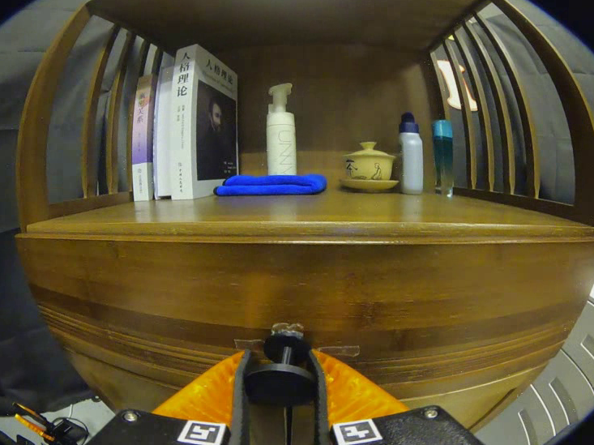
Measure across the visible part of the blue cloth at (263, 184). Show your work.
Real size ~ 14.7 cm
Edge pixels: (220, 185), (326, 184)
Size in pixels = sqrt((326 - 220)**2 + (185 - 184)**2) = 106 px
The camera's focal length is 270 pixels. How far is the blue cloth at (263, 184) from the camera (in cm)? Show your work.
Depth = focal length * real size / size in pixels = 270 * 14.7 / 106 = 37.4 cm
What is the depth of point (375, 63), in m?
0.393
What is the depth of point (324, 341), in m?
0.151
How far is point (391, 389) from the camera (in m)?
0.153
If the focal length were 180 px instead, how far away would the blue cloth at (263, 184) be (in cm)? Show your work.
Depth = focal length * real size / size in pixels = 180 * 14.7 / 106 = 25.0 cm
